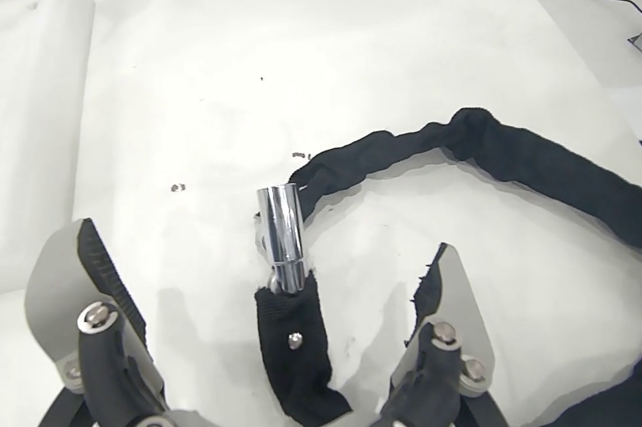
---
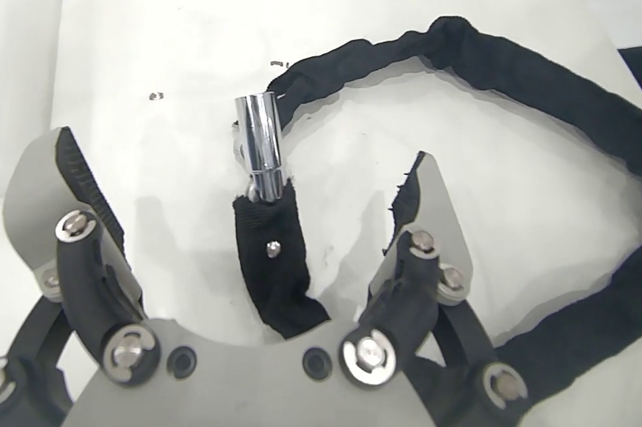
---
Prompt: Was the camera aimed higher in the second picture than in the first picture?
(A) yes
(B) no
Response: (B)

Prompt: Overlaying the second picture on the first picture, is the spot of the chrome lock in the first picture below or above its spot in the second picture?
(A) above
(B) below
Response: (B)

